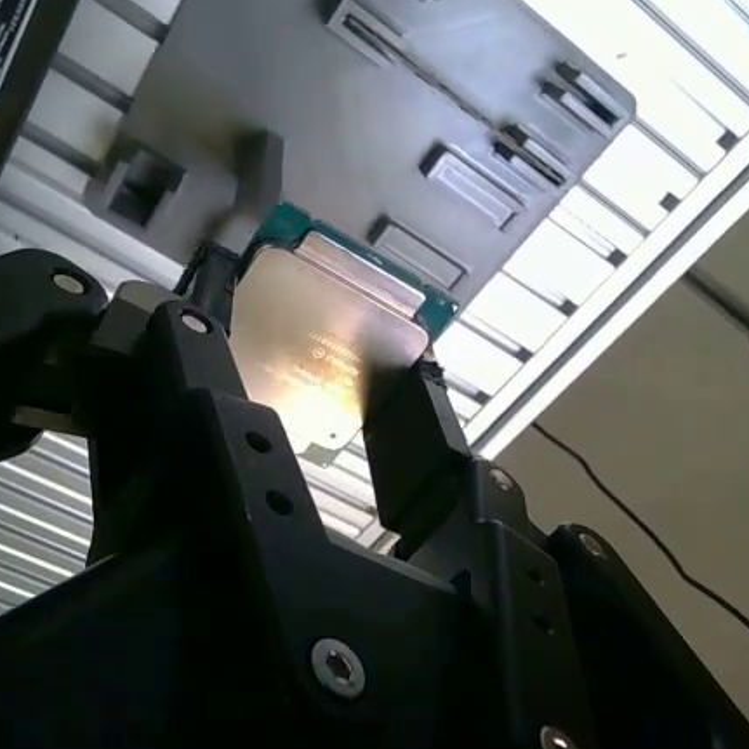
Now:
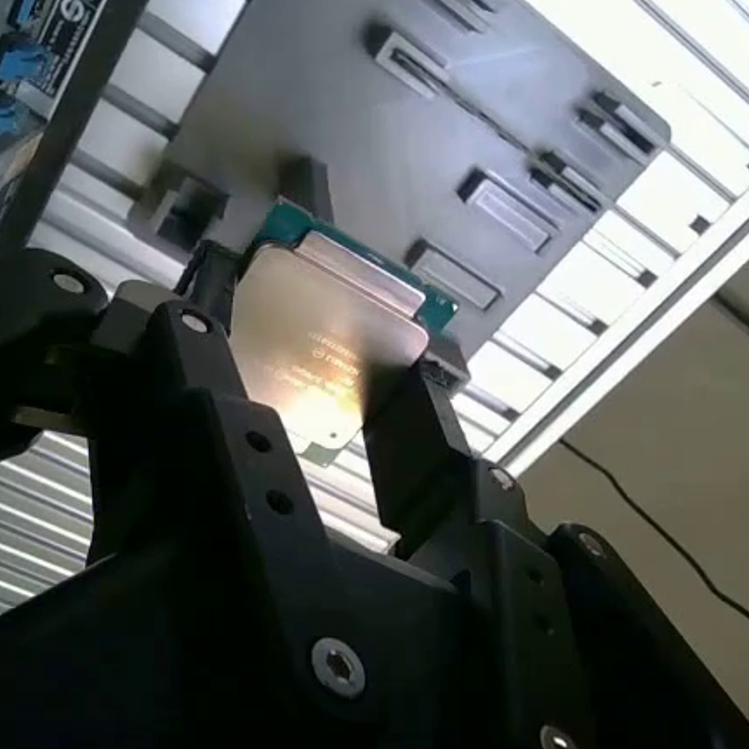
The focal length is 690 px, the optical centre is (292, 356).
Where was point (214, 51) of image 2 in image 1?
[166, 20]
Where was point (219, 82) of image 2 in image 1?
[173, 53]
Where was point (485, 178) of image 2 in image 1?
[447, 151]
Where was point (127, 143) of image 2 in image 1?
[80, 115]
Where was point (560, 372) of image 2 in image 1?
[531, 355]
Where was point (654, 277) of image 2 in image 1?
[624, 256]
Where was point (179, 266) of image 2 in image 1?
[144, 248]
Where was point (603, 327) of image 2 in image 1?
[573, 308]
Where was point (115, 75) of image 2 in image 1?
[64, 44]
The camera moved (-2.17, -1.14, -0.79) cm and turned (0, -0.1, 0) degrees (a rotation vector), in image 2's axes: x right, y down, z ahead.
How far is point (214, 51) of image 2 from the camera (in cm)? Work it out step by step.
In image 1: (166, 20)
Lens distortion: small
Corrected for the turn = (166, 20) rotated by (0, 0.1, 0) degrees = (167, 20)
Disparity in x = 167 - 214 = -47 px
Pixels from centre = 167 - 292 = -125 px
Depth = (focal length * move right - pixels from centre * move ahead) / disparity = (690 * (-2.17) - (-125) * (-0.79)) / (-47) = (-1497.3 - 98.75) / (-47) = -1596.05 / (-47) = 34.0 cm
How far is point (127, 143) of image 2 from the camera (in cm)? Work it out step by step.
In image 1: (80, 115)
Lens distortion: small
Corrected for the turn = (80, 115) rotated by (0, 0.1, 0) degrees = (81, 115)
Disparity in x = 81 - 127 = -46 px
Pixels from centre = 81 - 292 = -211 px
Depth = (focal length * move right - pixels from centre * move ahead) / disparity = (690 * (-2.17) - (-211) * (-0.79)) / (-46) = (-1497.3 - 166.69) / (-46) = -1663.99 / (-46) = 36.2 cm
